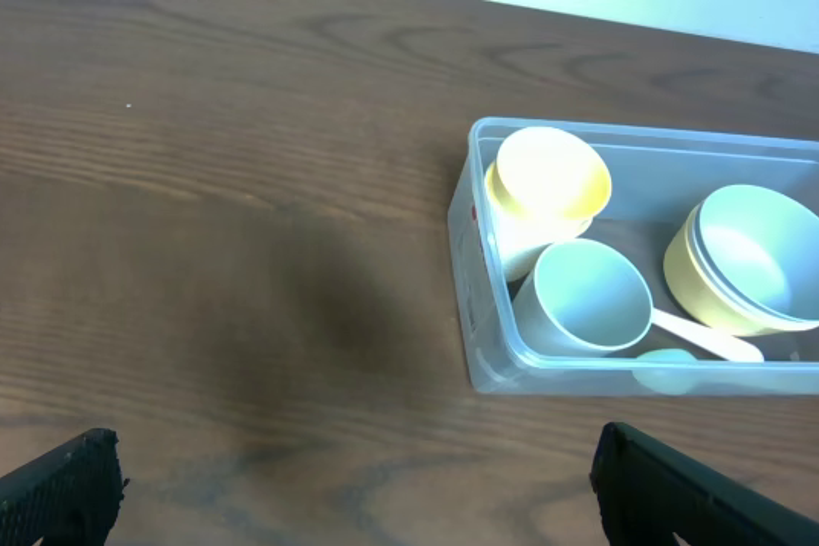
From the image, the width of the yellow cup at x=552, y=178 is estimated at 8 centimeters.
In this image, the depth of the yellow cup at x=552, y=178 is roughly 33 centimeters.
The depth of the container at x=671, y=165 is 40 centimeters.
